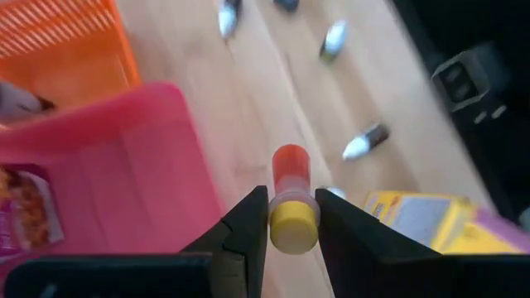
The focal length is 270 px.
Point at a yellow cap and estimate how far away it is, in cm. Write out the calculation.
Pixel: (294, 229)
Endpoints: (293, 201), (293, 254)
Span in the image = 254 − 201 = 53 px
True span ≈ 1.7 cm
Distance from the camera = focal length × true span / span in the image = 270 × 1.7 / 53 = 8.7 cm
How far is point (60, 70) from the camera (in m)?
0.268
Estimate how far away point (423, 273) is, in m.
0.044
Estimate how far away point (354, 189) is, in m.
0.267
